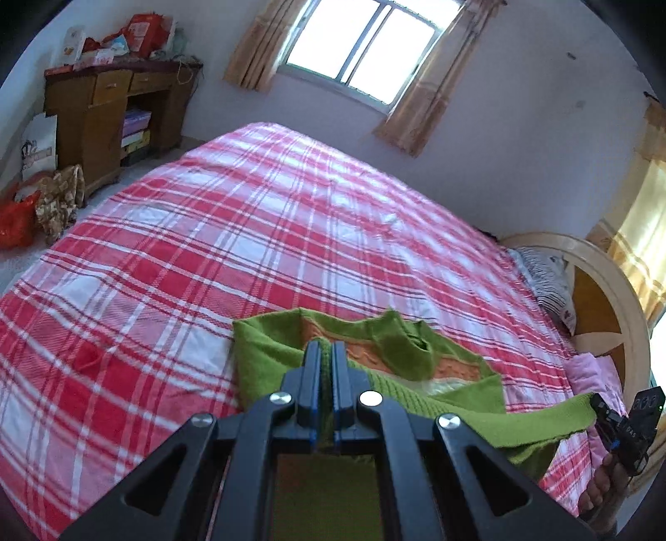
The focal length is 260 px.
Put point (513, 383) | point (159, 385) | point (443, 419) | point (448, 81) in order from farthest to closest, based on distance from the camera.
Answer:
1. point (448, 81)
2. point (513, 383)
3. point (159, 385)
4. point (443, 419)

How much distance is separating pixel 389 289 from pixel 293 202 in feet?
0.854

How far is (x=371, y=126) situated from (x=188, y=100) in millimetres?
1468

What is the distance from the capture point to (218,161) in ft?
1.638

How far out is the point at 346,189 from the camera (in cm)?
70.9

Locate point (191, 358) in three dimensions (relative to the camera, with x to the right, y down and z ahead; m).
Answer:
(-0.122, 0.069, 0.202)

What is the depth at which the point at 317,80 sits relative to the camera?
1.443 meters

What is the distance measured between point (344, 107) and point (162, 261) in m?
1.871

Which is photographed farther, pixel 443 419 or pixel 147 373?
pixel 147 373

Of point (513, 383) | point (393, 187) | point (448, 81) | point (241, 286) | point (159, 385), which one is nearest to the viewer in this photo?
point (159, 385)

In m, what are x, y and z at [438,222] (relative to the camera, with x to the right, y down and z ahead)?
(0.463, -0.248, 0.948)

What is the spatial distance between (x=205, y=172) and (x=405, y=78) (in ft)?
6.206

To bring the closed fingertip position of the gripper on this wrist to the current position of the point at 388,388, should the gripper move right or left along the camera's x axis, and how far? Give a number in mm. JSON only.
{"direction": "right", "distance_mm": 34}

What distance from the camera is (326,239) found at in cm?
45.4

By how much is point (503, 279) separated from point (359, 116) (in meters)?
1.527

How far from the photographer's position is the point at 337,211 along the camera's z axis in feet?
1.855

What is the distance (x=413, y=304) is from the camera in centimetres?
43.0

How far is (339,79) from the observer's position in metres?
1.473

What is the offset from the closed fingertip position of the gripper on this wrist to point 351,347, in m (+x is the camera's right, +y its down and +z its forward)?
(0.032, 0.043, 0.167)

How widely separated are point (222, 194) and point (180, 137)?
1.915 m

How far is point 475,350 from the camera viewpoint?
419 millimetres

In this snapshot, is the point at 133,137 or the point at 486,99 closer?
the point at 133,137

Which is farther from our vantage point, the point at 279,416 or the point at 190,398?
the point at 190,398

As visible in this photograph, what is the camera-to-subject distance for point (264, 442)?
0.057 metres

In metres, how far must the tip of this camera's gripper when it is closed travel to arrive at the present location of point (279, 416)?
0.061

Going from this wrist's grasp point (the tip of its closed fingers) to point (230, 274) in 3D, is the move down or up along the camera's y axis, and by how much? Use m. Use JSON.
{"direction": "up", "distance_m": 0.045}

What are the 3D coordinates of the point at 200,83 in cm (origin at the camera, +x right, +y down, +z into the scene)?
(-97.6, -156.9, 135.4)
